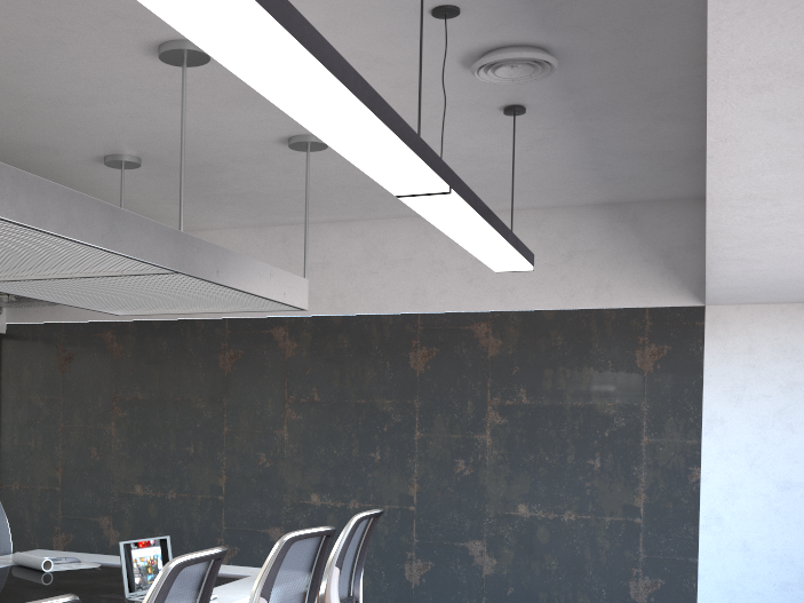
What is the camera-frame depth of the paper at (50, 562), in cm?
580.8
